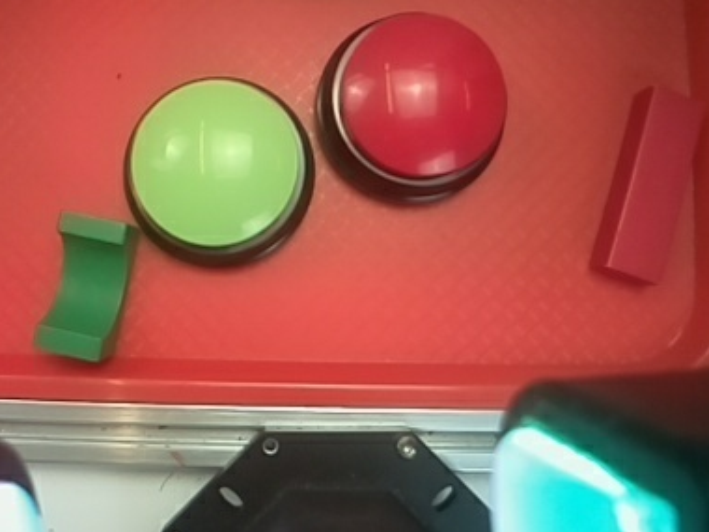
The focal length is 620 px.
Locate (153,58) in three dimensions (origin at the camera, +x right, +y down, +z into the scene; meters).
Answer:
(-0.100, -0.104, 0.298)

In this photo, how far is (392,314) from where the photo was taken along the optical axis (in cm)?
30.6

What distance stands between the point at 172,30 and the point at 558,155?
20.6cm

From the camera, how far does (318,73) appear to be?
308mm

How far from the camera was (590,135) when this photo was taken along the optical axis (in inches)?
12.89

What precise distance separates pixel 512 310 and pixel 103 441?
0.680 feet

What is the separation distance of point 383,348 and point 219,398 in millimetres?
83

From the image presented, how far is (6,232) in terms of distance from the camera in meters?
0.282

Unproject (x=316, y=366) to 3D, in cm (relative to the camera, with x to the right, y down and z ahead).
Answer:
(-1.8, 4.8, 29.7)

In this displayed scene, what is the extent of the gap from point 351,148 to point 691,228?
0.603 feet

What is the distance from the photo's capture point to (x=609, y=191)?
1.070ft

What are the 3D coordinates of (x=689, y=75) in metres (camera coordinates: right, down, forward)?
(0.179, -0.101, 0.336)

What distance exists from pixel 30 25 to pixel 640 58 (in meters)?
0.318

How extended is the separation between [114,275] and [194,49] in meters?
0.121

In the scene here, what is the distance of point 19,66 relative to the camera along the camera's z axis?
288 millimetres

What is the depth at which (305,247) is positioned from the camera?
30.1cm

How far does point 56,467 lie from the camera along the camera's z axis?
10.71 inches

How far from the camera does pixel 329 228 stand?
0.304 meters
